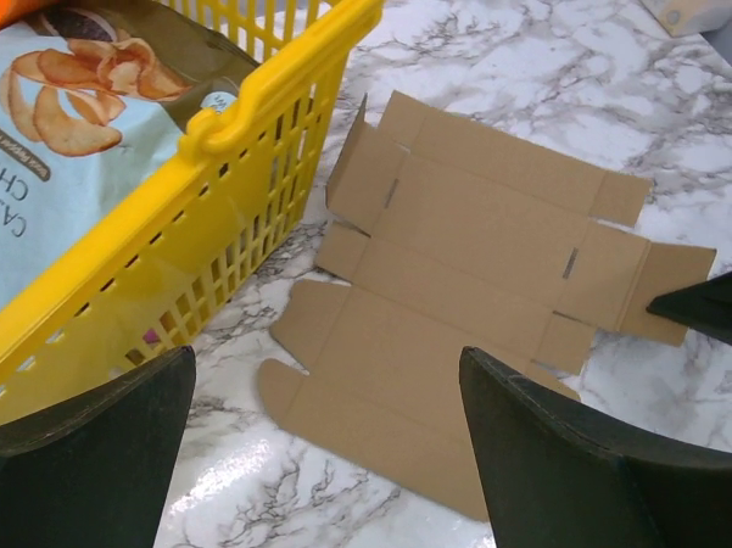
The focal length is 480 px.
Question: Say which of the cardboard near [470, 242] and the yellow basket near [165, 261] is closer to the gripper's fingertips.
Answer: The yellow basket

